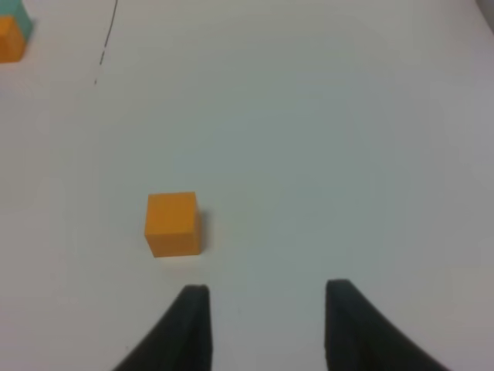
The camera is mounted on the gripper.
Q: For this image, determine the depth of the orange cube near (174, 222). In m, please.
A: The camera is 0.375 metres from the orange cube near (174, 222).
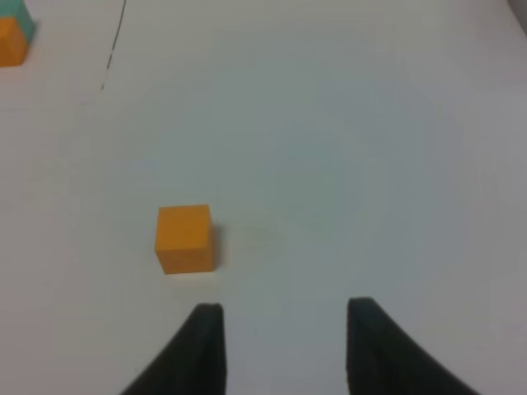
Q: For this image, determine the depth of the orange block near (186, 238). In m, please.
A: The camera is 0.374 metres from the orange block near (186, 238).
